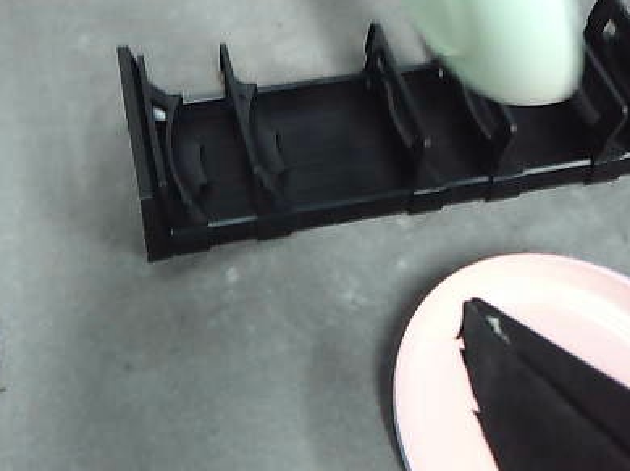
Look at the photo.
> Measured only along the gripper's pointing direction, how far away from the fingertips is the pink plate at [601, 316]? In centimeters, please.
28.6 cm
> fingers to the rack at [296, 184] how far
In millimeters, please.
383 mm
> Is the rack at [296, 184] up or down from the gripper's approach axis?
Down
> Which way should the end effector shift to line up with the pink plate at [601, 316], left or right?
Right
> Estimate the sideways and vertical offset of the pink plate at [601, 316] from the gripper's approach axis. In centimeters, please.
Right: 22.8 cm; down: 18.6 cm
